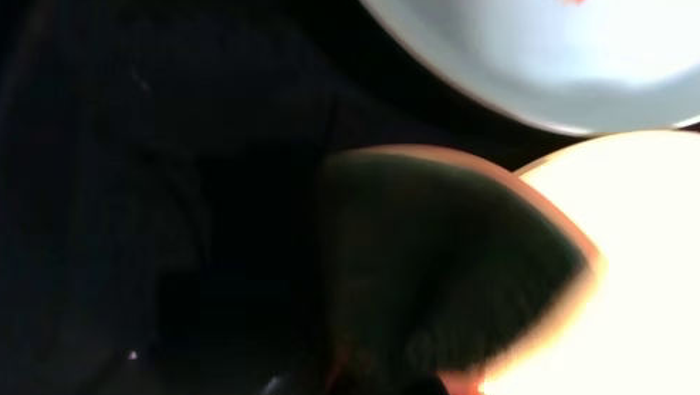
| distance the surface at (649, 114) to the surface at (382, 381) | 0.109 m |
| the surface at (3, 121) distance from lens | 0.104 m |
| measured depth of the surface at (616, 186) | 0.122 m |
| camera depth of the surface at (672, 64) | 0.132 m |
